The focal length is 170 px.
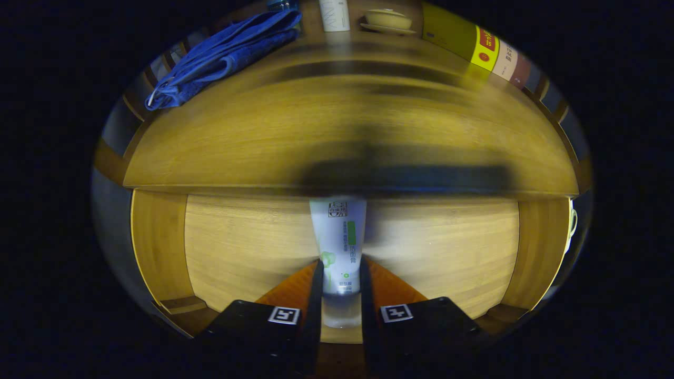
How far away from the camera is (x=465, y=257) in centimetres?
11.5

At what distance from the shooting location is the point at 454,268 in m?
0.116

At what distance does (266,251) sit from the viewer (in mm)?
131
